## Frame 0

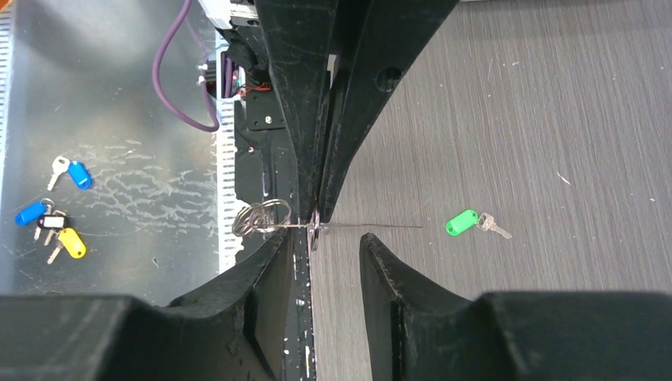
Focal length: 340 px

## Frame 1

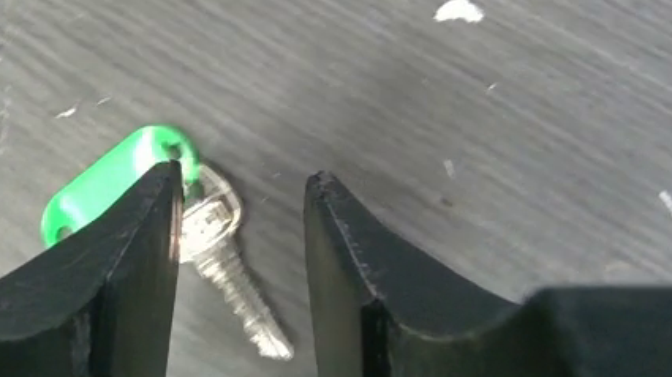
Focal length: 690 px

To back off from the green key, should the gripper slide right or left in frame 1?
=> right
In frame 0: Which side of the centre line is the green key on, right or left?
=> right
